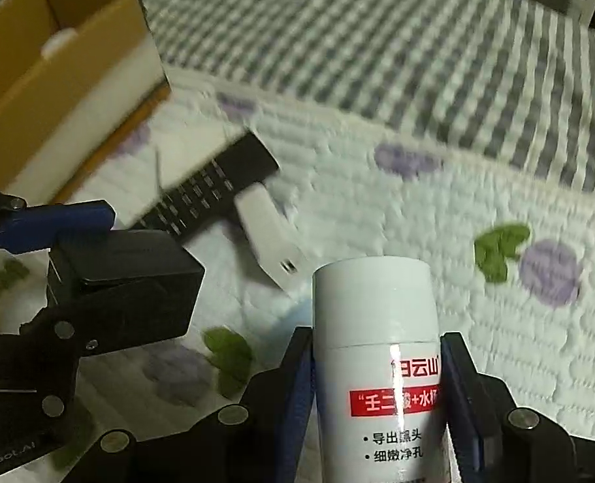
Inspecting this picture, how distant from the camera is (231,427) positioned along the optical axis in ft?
0.242

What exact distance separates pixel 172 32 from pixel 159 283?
0.304 meters

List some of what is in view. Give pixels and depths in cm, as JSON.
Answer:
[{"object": "white bottle", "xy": [382, 385], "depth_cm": 8.9}]

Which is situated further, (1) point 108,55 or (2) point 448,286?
(1) point 108,55

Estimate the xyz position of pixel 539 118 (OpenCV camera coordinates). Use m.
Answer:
(0.169, -0.090, 0.241)

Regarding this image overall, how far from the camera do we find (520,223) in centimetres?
21.9

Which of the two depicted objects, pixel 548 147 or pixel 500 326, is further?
pixel 548 147

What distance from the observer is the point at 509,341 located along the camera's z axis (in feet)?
0.637

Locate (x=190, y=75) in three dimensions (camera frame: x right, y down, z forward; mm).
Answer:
(-100, -144, 329)

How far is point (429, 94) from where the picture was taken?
0.875ft

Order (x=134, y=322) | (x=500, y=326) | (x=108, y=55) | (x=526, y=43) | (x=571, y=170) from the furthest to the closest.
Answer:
(x=526, y=43) → (x=108, y=55) → (x=571, y=170) → (x=500, y=326) → (x=134, y=322)

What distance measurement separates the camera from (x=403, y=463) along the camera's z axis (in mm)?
81

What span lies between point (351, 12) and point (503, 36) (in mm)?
136

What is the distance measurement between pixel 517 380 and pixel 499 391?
134mm

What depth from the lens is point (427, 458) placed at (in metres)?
0.083

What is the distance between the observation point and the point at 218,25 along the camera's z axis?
0.341 m

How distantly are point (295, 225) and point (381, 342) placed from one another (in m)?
0.170

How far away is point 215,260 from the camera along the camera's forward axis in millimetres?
256
